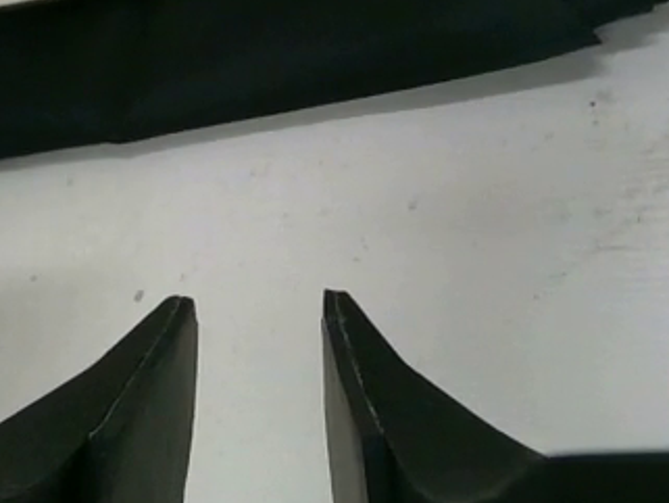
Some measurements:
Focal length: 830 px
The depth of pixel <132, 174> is 37.1 cm.
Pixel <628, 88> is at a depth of 27.0 cm.
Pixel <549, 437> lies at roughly 25.8 cm from the camera.
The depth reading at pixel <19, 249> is 39.8 cm.
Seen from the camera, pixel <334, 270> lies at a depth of 30.8 cm.
